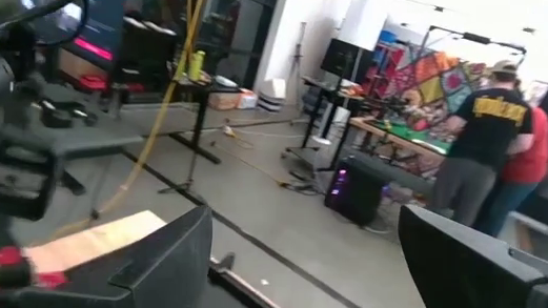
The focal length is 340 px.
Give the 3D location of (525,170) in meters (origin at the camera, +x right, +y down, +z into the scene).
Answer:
(1.658, 0.112, 2.192)

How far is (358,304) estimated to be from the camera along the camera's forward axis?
2.083 metres

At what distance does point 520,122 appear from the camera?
2090mm

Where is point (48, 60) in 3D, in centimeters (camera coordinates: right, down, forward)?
(-79.1, -32.9, 121.0)

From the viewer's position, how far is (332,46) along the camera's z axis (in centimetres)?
362.5

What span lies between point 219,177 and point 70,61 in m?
1.522

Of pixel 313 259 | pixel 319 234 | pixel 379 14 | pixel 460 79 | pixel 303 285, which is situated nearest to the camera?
pixel 303 285

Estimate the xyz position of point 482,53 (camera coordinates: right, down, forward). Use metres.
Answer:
(2.446, -1.185, 3.946)

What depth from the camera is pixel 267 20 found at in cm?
550.9

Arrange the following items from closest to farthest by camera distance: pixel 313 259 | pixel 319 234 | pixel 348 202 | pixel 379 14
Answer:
pixel 313 259, pixel 319 234, pixel 348 202, pixel 379 14

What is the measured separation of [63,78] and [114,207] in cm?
86.8

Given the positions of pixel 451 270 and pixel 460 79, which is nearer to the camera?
pixel 451 270

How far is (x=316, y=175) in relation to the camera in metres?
3.717

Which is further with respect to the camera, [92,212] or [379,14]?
[379,14]

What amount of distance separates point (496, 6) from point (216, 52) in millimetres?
3793

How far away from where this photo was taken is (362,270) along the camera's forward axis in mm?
2427

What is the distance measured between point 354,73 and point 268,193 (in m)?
1.425

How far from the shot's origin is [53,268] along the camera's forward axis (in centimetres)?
66.4

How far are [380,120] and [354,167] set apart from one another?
2.067 ft

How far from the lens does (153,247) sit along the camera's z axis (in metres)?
0.076

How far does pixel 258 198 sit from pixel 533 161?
204.3 cm

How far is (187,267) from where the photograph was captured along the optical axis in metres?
0.084

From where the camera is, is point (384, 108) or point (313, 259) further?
point (384, 108)
